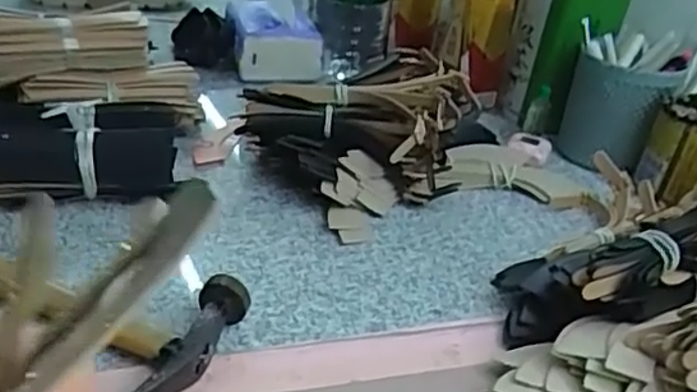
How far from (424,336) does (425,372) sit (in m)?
0.037

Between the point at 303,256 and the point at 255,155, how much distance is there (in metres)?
0.155

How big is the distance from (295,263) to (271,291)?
0.043 m

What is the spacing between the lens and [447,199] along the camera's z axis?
2.211 feet

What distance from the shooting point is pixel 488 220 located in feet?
2.179

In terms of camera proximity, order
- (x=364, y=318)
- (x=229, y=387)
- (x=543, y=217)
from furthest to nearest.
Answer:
(x=543, y=217), (x=364, y=318), (x=229, y=387)

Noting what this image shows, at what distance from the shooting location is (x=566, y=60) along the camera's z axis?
78.9cm

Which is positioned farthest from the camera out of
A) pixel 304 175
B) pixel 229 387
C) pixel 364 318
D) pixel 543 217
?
pixel 543 217

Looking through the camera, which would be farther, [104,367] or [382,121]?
[382,121]

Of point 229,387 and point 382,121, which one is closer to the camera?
point 229,387

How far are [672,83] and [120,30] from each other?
51.9 cm

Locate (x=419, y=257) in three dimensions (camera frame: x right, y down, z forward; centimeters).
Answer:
(5.5, 4.9, 60.1)

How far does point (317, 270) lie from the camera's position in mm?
567

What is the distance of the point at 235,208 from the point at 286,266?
3.47 inches

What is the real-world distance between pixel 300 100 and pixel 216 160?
0.097 m

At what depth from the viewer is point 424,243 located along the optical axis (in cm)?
62.0

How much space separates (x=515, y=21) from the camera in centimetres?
84.7

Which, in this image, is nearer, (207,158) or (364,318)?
(364,318)

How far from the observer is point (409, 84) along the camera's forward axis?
2.376 feet

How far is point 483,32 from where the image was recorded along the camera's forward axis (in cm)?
82.3

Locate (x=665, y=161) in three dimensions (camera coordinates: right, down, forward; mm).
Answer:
(280, -29, 709)

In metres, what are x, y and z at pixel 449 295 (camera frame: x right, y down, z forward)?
(0.074, 0.074, 0.563)

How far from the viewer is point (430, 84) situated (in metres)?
0.718
